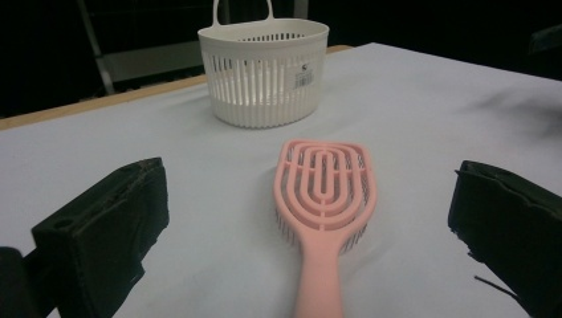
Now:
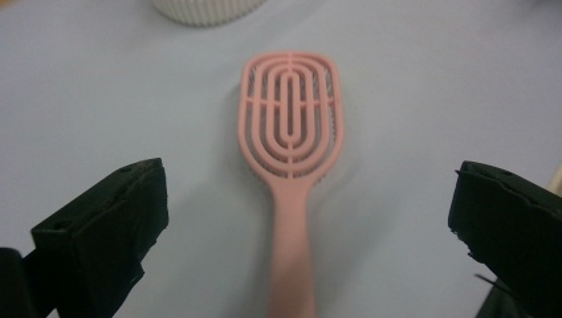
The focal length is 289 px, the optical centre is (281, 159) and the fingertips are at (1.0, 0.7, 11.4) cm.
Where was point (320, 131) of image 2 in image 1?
[352, 193]
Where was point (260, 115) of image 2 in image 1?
[296, 176]
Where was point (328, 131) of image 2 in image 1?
[360, 193]
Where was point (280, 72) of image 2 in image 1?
[316, 150]
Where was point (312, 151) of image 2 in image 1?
[344, 209]
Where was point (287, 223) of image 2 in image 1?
[317, 270]
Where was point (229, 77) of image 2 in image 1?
[267, 161]
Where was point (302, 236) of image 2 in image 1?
[333, 286]
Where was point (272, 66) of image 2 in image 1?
[309, 147]
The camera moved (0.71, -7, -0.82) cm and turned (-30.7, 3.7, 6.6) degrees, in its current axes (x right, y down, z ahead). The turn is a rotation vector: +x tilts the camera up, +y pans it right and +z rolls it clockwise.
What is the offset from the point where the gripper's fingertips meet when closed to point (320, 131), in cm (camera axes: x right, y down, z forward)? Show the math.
Match in image 1: (352, 193)
Lens distortion: small
Corrected for the turn = (352, 193) rotated by (30.7, -3.7, -6.6) degrees = (332, 23)
Parallax in y = 23 - 131 = -108 px
Pixels from centre = 23 - 159 = -136 px
Depth = (focal length · move down - pixels from centre · move ahead) / parallax = (289 · (-7) - (-136) · (-0.82)) / (-108) = (-2023 - 111.52) / (-108) = -2134.52 / (-108) = 19.8 cm
Right of the camera = (x - centre x) · depth / focal length = (320 - 281) · 19.8 / 289 = 2.7 cm
Down from the camera = (y - centre y) · depth / focal length = (131 - 159) · 19.8 / 289 = -1.9 cm
From the fingertips = (right, down, depth) - fingertips = (2.7, -1.9, 19.8) - (1.0, 0.7, 11.4) = (1.7, -2.6, 8.4) cm
Would the fingertips close on that exact spot? no
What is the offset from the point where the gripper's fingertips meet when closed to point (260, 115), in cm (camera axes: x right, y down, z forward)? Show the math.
Match in image 1: (296, 176)
Lens distortion: small
Corrected for the turn = (296, 176) rotated by (30.7, -3.7, -6.6) degrees = (270, 9)
Parallax in y = 9 - 115 = -106 px
Pixels from centre = 9 - 159 = -150 px
Depth = (focal length · move down - pixels from centre · move ahead) / parallax = (289 · (-7) - (-150) · (-0.82)) / (-106) = (-2023 - 123) / (-106) = -2146 / (-106) = 20.2 cm
Right of the camera = (x - centre x) · depth / focal length = (260 - 281) · 20.2 / 289 = -1.5 cm
Down from the camera = (y - centre y) · depth / focal length = (115 - 159) · 20.2 / 289 = -3.1 cm
From the fingertips = (right, down, depth) - fingertips = (-1.5, -3.1, 20.2) - (1.0, 0.7, 11.4) = (-2.5, -3.8, 8.8) cm
Would the fingertips close on that exact spot? no
